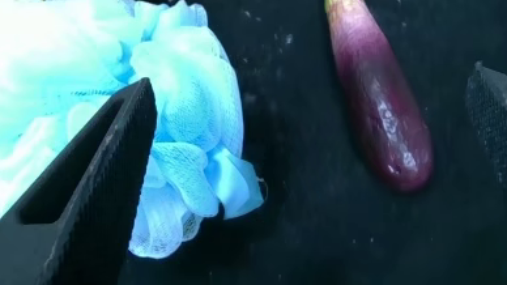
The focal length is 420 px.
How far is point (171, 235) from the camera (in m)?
0.179
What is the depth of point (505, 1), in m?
0.351
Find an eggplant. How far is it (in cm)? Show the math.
Position in the image: (391, 128)
Edge pixels: (346, 93), (400, 69)
Apparent size = √((400 − 346)² + (93 − 69)²) = 59 px
Real size ≈ 3.8 cm
Distance = focal length × real size / apparent size = 420 × 3.8 / 59 = 27.1 cm
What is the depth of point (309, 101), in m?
0.291
